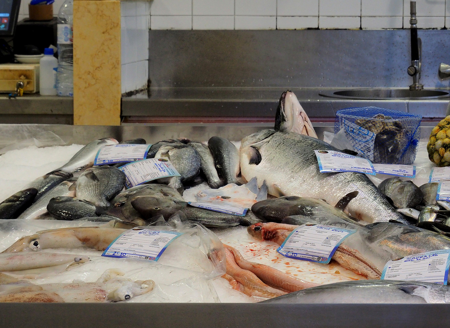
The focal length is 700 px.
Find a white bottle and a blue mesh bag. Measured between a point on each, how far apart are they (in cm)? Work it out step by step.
White bottle: at (47, 73), depth ≈ 290.2 cm
Blue mesh bag: at (380, 134), depth ≈ 183.9 cm
Difference across the image ≈ 118.6 cm
Depth difference = 290.2 - 183.9 = 106.3 cm
Distance = sqrt(difference across the image^2 + depth difference^2) = sqrt(118.6^2 + 106.3^2) = 159.3 cm
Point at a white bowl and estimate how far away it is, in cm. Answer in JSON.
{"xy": [28, 58], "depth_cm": 303.5}
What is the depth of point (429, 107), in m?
2.702
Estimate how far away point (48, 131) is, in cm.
210.4
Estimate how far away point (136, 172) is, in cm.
171.5
